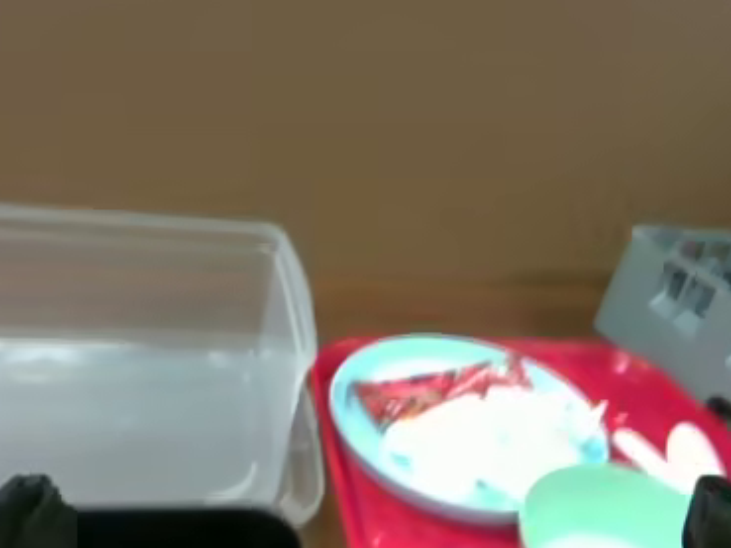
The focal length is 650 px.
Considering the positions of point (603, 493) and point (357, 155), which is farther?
point (357, 155)

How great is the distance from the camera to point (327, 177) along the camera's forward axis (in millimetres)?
600

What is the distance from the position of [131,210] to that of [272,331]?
21.9 centimetres

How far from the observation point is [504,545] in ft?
1.135

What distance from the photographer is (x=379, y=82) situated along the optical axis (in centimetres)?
57.6

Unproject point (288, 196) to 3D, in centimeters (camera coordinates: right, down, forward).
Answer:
(-7.1, -7.2, 60.1)

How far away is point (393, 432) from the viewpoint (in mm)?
413

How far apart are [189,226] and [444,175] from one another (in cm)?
27.4

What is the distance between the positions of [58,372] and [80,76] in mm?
252

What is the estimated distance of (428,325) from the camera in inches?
22.32

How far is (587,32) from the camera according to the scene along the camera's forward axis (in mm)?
593

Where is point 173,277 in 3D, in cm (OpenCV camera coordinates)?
(-13.3, 0.3, 45.0)

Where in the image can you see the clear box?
[2, 353]

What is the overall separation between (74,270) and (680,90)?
0.574 meters

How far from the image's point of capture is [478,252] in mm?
661

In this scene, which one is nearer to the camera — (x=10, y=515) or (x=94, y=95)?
(x=10, y=515)

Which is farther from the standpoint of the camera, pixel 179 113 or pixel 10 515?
pixel 179 113

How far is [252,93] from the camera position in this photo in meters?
0.559
